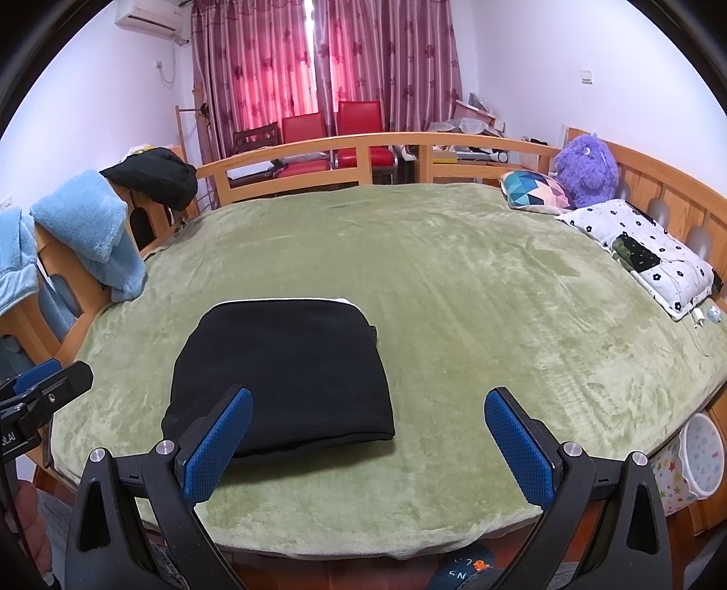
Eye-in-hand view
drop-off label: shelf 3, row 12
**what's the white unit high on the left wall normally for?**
cooling or heating the room

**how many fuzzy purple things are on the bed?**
There is one fuzzy purple thing on the bed.

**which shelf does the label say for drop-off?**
The label says shelf 3.

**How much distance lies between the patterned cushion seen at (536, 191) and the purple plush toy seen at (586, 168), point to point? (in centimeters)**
approx 31.8 cm

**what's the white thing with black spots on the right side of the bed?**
a pillow

